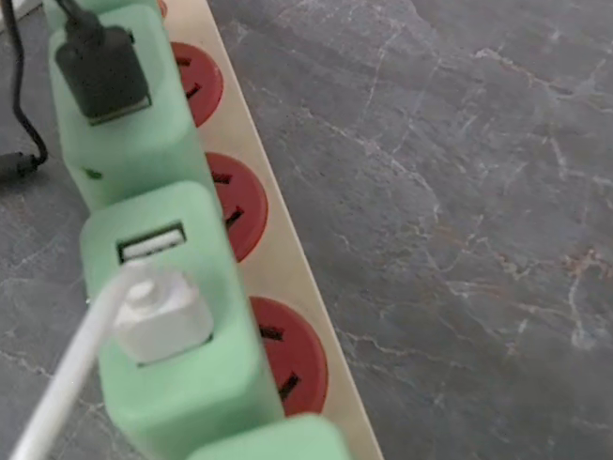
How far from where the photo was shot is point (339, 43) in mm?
236

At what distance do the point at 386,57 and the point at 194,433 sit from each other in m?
0.17

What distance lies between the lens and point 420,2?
0.24 metres

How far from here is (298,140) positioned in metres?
0.22

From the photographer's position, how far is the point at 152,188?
12.2 cm

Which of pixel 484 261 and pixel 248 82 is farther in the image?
pixel 248 82

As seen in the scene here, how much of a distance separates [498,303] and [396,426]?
0.146 feet

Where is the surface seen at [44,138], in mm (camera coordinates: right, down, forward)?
(-97, -32, 223)

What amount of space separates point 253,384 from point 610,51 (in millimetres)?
191

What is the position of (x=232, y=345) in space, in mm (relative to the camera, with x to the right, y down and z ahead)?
(-11, 16, 93)

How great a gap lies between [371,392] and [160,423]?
0.300 feet

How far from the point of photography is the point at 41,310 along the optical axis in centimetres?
19.0

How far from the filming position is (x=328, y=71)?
0.752ft

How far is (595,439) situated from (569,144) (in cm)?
8.6

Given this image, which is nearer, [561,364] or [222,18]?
[561,364]

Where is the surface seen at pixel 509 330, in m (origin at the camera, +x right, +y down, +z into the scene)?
(0.055, 0.026, 0.179)

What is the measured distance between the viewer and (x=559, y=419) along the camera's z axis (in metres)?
0.17

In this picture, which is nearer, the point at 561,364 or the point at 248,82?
the point at 561,364

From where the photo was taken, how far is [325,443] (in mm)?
90

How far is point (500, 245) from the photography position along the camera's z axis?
0.19m

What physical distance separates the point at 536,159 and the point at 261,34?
0.356ft
